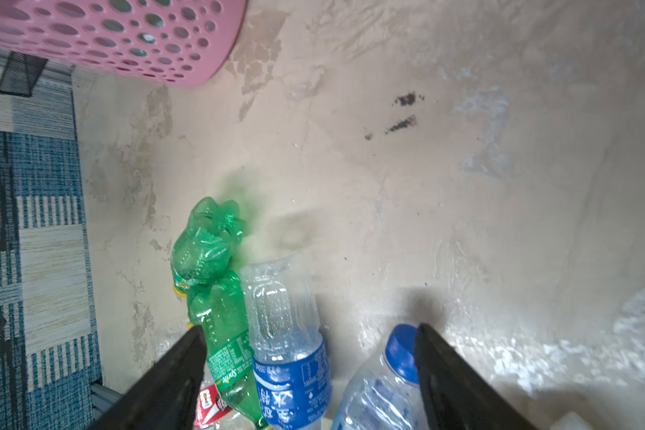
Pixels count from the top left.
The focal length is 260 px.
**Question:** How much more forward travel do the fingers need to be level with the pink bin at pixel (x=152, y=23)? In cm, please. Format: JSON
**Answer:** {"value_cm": 22.3}

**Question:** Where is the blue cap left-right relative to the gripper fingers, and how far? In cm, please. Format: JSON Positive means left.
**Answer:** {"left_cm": -6.1}

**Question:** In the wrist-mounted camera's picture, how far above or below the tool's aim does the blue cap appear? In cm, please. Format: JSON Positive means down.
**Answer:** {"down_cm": 7.2}

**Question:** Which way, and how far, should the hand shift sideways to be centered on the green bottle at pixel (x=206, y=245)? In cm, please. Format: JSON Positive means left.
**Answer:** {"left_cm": 9.7}

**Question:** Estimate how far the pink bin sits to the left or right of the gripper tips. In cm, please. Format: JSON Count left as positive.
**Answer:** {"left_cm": 14.2}

